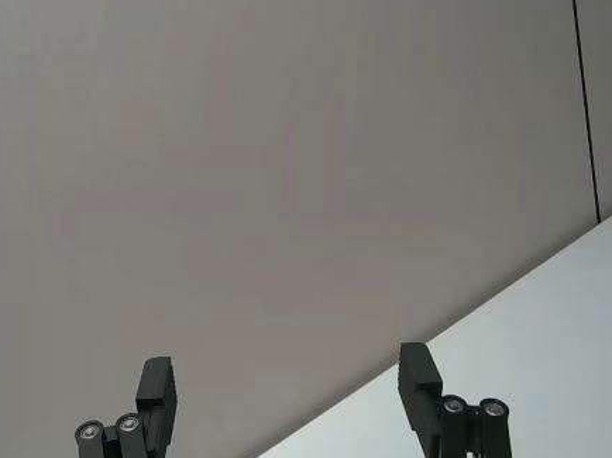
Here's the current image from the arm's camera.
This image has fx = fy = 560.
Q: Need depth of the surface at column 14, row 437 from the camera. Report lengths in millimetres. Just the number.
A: 355
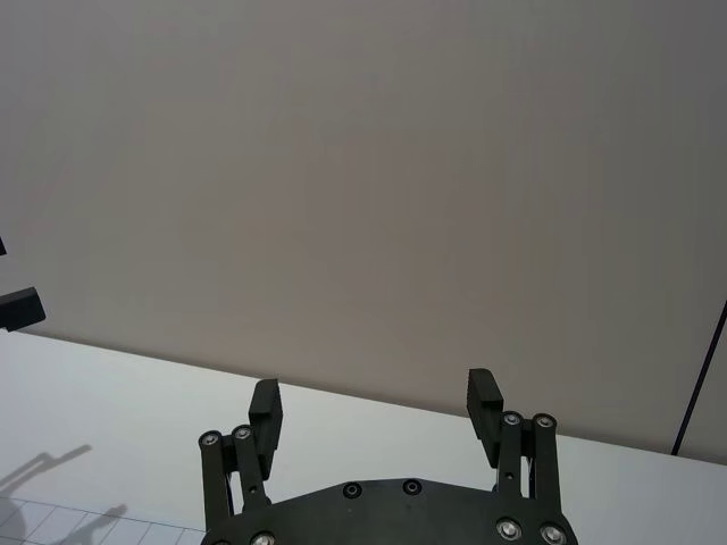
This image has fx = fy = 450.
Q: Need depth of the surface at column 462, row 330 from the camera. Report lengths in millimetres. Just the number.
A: 420
